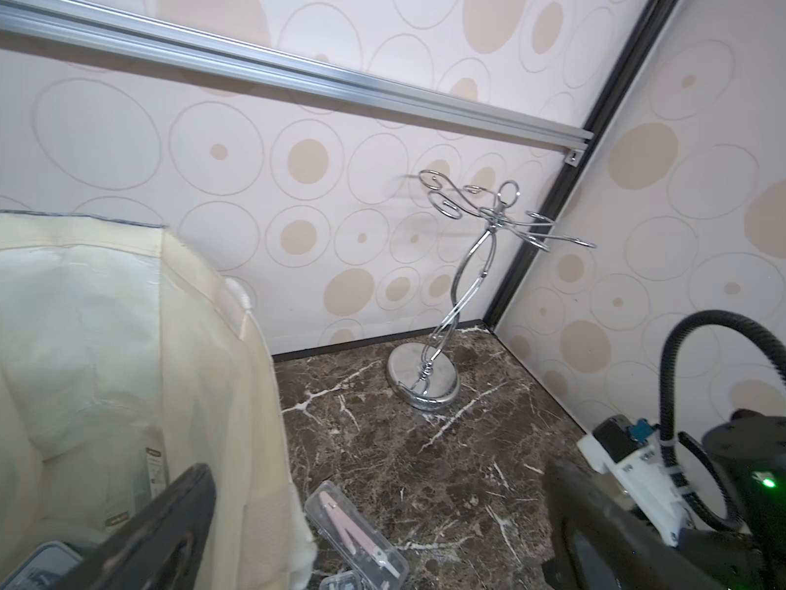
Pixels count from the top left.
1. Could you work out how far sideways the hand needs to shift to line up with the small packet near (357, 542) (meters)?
left: 0.024
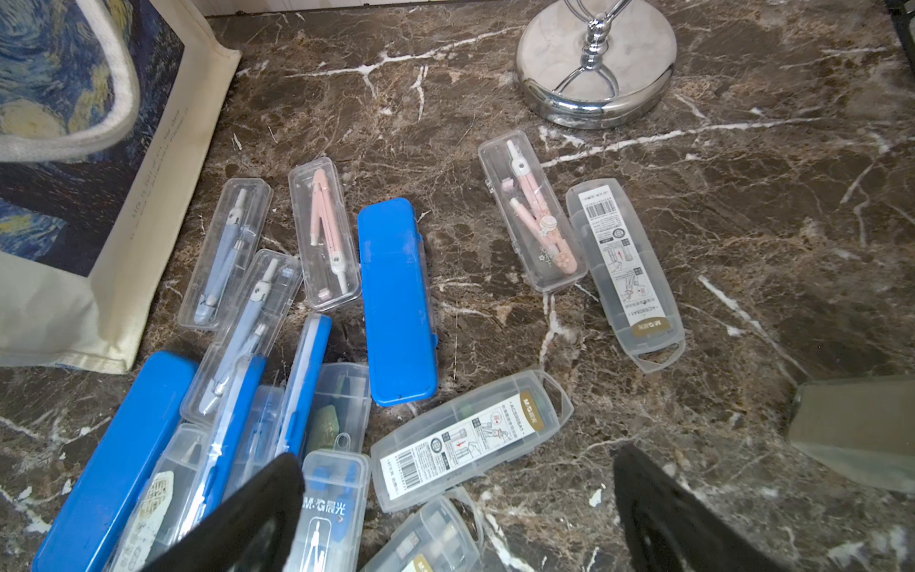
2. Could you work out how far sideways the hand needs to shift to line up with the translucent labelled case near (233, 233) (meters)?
left: 0.210
